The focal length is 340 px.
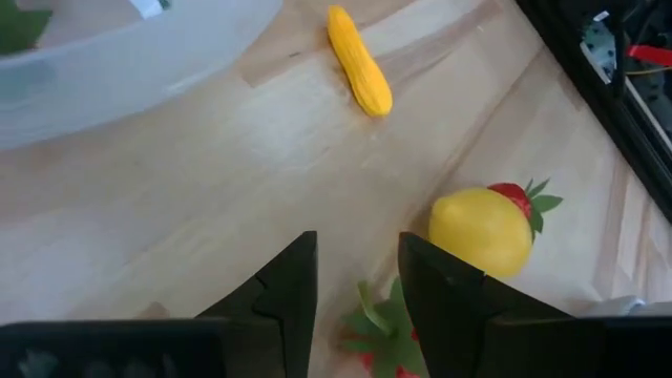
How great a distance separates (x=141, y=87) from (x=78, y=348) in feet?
0.364

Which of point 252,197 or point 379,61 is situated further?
point 379,61

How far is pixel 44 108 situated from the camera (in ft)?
0.337

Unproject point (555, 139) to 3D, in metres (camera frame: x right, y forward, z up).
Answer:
(0.192, 0.295, 0.042)

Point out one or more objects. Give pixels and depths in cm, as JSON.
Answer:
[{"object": "lemon", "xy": [478, 231], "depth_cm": 14.8}, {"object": "leafy strawberry", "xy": [366, 314], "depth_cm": 14.3}]

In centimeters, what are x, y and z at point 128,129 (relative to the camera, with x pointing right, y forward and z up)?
(-7.2, 11.9, 2.0)

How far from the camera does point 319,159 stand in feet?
0.516

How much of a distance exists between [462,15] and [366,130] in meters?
0.171

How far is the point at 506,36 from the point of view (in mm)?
307

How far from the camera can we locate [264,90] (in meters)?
0.153

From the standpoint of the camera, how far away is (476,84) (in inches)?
9.91

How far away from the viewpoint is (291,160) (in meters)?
0.149

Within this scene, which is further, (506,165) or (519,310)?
(506,165)

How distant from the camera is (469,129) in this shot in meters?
0.229

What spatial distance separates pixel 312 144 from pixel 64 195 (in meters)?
0.093

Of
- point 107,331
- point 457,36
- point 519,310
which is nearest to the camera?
point 107,331

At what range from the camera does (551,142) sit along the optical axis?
288 millimetres

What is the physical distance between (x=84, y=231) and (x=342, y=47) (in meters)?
0.140
